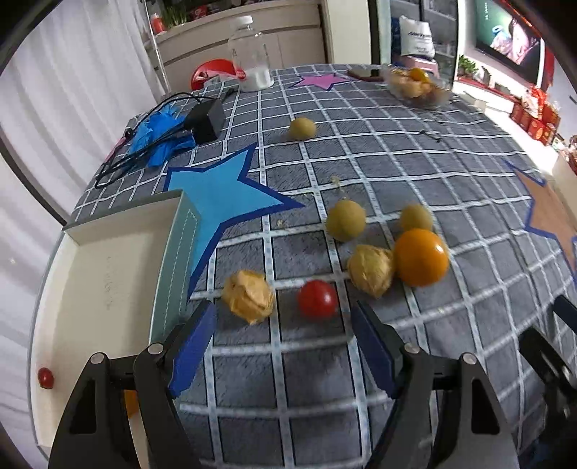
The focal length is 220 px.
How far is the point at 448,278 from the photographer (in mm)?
118

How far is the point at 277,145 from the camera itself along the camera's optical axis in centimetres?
22.0

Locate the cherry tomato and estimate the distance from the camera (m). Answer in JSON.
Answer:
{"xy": [317, 298], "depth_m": 0.112}

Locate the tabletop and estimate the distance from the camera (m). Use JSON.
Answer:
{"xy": [415, 152], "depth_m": 0.187}

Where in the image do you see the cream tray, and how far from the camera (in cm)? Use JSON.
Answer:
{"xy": [119, 260], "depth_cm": 16.9}

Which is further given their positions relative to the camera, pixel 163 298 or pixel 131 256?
pixel 131 256

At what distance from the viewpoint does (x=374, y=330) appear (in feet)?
0.273

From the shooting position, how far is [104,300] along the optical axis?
14.8 centimetres

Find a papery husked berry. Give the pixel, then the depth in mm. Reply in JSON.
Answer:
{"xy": [248, 297], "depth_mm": 112}

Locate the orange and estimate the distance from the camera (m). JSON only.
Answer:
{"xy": [421, 257], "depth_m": 0.103}

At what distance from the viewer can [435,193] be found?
0.156 metres

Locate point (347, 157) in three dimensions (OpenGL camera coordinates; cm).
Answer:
(6.2, 8.6, -19.4)

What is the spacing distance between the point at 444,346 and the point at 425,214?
0.278 feet

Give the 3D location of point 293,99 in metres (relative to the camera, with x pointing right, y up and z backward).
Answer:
(0.016, 0.228, -0.290)

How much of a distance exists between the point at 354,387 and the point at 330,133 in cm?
23.5

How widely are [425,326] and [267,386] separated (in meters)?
0.099

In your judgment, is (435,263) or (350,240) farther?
(350,240)

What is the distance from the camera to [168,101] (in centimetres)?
35.1

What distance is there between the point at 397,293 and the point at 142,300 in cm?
18.1

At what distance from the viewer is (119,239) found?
0.183 meters

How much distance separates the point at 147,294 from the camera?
0.146m

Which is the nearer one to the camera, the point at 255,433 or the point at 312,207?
the point at 255,433
